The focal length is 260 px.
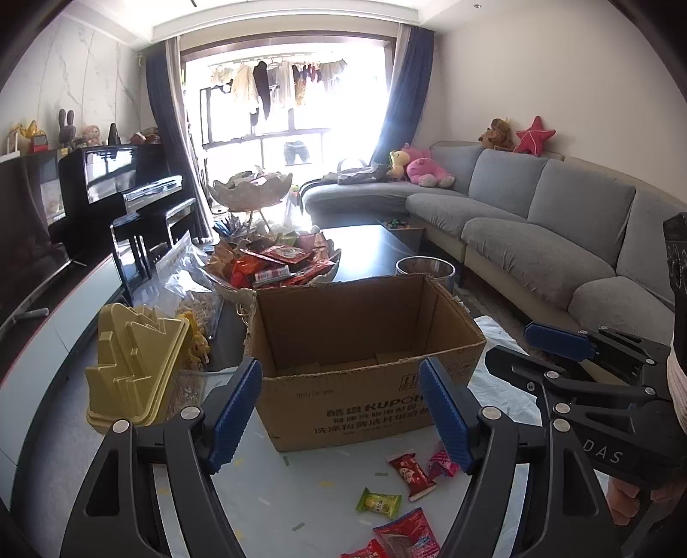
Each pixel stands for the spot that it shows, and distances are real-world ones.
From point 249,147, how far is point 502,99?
3452 mm

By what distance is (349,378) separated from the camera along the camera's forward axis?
213 mm

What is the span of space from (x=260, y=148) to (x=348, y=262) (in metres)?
3.69

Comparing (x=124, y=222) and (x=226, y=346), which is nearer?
(x=226, y=346)

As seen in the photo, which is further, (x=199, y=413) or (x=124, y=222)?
(x=124, y=222)

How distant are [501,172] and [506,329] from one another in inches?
47.84

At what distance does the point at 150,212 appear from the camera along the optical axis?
1560mm

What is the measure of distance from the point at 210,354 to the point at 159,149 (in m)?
2.58

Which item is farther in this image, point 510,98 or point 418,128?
point 418,128

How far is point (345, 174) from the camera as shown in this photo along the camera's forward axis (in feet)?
6.96

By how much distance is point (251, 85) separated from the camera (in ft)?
7.41

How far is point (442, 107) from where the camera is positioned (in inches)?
88.40

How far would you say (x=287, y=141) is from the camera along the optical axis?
3.59 meters

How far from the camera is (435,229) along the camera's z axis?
60.53 inches

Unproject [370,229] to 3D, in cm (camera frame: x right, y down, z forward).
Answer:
(12.0, -24.9, 103.6)

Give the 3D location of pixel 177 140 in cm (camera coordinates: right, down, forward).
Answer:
(-154.2, -143.9, 185.3)

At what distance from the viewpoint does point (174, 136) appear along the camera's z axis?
182.3 centimetres

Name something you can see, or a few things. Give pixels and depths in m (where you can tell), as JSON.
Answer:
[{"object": "clear bag", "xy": [189, 275]}, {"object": "red pouch", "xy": [406, 532]}, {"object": "open cardboard box", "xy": [365, 378], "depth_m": 0.216}, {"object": "red bar", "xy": [411, 471], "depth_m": 0.234}, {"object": "green packet", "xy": [379, 501], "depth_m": 0.209}, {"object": "yellow plastic mould", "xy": [138, 365], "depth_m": 0.229}]
